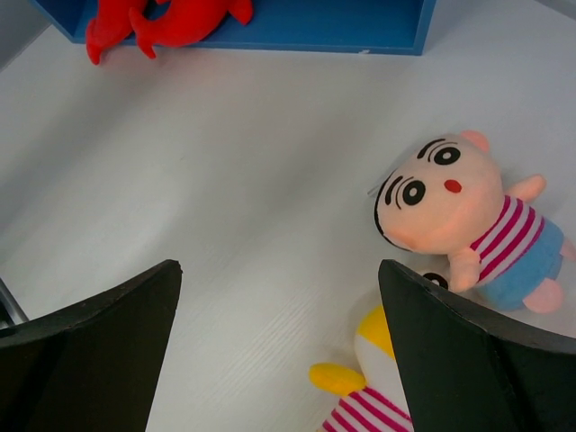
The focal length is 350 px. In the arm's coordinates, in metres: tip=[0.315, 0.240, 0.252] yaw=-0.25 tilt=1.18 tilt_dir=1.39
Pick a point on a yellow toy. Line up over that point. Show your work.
Yellow toy: at (373, 405)
Going straight down, the gripper lands at: (318, 303)
Error right in the picture ≈ 0.047 m
Error up in the picture ≈ -0.086 m
Picture right, in the arm's axes = (cos(yaw), sin(yaw)) = (cos(-0.25), sin(-0.25)) = (0.969, -0.247)
Picture up, in the arm's axes = (-sin(yaw), cos(yaw)) = (0.247, 0.969)
Move = error right · picture right + error up · picture up = 0.047 · (0.969, -0.247) + (-0.086) · (0.247, 0.969) = (0.024, -0.095) m
Target = tip + move = (0.315, 0.240) + (0.024, -0.095) = (0.339, 0.145) m
Length of the move = √(0.024² + (-0.095)²) = 0.098 m
Already lined up (within 0.02 m)? 0.098 ≥ 0.02, so no
